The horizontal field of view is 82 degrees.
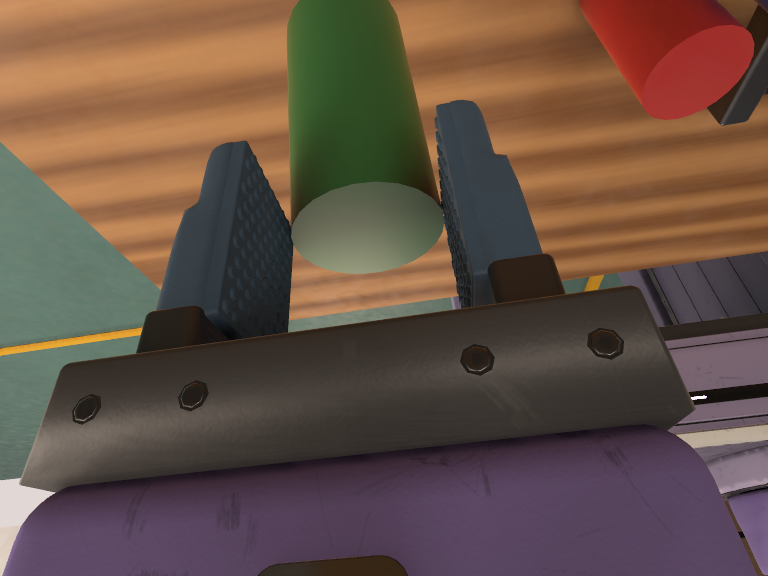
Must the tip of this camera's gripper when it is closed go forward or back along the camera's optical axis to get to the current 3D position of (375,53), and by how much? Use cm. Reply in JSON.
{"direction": "forward", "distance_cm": 2.1}

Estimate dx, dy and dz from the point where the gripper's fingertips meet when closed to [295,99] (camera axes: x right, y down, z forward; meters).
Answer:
(-0.021, -0.032, 0.022)

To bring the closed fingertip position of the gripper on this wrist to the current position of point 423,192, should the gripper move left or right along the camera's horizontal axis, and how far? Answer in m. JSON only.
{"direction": "right", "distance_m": 0.019}

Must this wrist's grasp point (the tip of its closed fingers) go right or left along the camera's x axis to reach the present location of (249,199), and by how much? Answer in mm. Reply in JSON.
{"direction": "left", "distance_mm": 25}

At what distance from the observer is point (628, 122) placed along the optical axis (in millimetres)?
356

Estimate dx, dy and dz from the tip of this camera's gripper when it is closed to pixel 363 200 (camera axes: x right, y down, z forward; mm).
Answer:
(2, 7, -2)

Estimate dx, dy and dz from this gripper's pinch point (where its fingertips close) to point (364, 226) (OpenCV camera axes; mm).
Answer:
(2, 13, 9)

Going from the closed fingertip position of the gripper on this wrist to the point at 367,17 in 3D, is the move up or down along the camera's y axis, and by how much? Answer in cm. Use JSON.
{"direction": "up", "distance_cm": 6.4}

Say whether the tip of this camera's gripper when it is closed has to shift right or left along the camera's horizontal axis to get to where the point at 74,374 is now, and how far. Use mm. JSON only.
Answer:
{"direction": "left", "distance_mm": 43}

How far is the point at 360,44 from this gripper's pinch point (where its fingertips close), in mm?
54

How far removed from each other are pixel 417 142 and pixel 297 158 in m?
0.037

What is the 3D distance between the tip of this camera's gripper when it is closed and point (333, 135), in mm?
14

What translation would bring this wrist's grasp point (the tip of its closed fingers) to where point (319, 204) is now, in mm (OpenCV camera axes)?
(-10, 8, -3)

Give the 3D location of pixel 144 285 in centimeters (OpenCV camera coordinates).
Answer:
(-95.6, -1.0, 177.3)

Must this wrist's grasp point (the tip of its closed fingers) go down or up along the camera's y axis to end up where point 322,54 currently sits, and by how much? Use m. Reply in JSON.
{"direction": "up", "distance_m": 0.046}

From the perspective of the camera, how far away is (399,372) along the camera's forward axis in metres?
0.065

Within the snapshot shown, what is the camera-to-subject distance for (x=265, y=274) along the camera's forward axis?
113 millimetres

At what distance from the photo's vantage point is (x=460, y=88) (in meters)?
0.321

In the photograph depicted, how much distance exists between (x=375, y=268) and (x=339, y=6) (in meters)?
0.094

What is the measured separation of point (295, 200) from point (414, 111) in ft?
0.167
